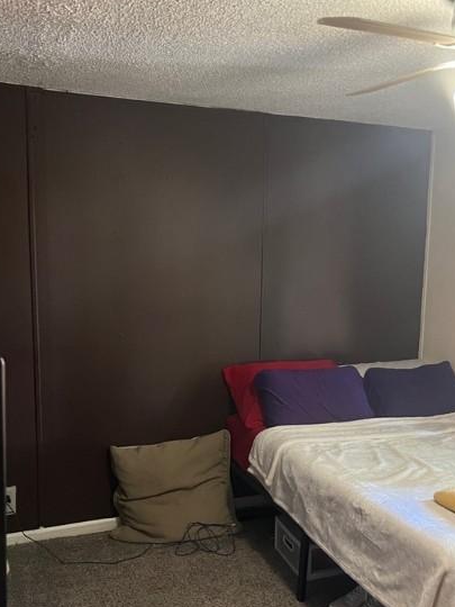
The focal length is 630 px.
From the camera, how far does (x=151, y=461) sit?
3231 mm

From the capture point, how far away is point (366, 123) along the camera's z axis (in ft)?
11.8

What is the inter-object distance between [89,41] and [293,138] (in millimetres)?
1459

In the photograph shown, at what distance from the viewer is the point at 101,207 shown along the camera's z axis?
318 cm

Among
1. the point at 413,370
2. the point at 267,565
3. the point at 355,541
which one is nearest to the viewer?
the point at 355,541

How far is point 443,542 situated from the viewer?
1.86 m

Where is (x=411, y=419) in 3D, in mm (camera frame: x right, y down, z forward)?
(960, 606, 3197)

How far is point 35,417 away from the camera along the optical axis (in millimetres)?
3127

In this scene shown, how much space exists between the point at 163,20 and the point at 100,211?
4.21 feet

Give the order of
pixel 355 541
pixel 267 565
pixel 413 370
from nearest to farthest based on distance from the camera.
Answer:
pixel 355 541, pixel 267 565, pixel 413 370

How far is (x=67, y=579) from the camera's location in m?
2.80

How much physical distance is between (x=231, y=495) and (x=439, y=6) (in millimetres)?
2533

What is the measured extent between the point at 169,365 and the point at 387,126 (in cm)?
187

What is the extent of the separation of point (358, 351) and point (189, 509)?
137cm

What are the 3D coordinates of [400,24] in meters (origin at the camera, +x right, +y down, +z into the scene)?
(0.57, -0.92, 2.09)

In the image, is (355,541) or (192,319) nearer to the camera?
(355,541)

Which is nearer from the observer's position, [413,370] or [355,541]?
[355,541]

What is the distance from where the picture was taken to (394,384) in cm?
335

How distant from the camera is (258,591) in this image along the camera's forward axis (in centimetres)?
271

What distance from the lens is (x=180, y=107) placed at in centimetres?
327

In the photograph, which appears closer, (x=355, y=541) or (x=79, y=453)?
(x=355, y=541)

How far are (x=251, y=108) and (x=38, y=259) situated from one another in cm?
134

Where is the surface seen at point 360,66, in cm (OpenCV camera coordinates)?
(53, -93, 250)
